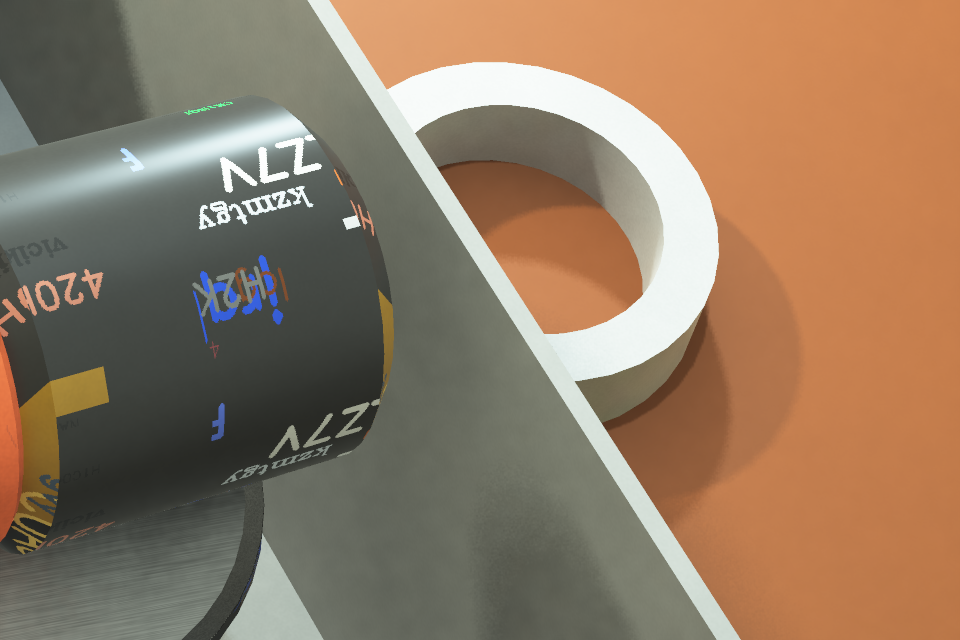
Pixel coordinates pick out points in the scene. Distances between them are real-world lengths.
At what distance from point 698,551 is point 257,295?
0.799 feet

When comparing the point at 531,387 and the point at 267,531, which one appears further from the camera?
the point at 267,531

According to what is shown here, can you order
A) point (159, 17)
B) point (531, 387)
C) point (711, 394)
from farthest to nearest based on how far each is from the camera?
1. point (711, 394)
2. point (159, 17)
3. point (531, 387)

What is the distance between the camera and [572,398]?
2.278 ft

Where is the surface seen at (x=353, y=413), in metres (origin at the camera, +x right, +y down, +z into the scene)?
(-0.026, 0.019, 0.697)

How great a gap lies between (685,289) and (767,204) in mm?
65

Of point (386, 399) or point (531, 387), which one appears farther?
point (386, 399)

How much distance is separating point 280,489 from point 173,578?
104 mm

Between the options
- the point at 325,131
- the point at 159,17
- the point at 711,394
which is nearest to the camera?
the point at 325,131

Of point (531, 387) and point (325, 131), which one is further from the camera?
point (325, 131)

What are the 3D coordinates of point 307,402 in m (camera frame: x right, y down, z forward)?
(-0.034, 0.016, 0.687)

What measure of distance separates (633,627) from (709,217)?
24.4cm

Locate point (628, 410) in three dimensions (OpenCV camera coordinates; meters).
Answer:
(0.039, 0.024, 0.909)

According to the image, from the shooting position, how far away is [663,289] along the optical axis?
0.904m

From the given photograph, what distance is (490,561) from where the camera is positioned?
2.451 feet

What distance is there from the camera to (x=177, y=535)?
74.1 centimetres

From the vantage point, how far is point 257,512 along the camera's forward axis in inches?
29.38

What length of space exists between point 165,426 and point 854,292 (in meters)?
0.325

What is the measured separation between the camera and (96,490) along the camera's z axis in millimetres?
669

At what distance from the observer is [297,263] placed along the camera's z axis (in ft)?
2.228

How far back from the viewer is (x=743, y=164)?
0.968m

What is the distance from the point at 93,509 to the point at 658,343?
0.253 m

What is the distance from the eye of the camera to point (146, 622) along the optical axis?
73.8cm
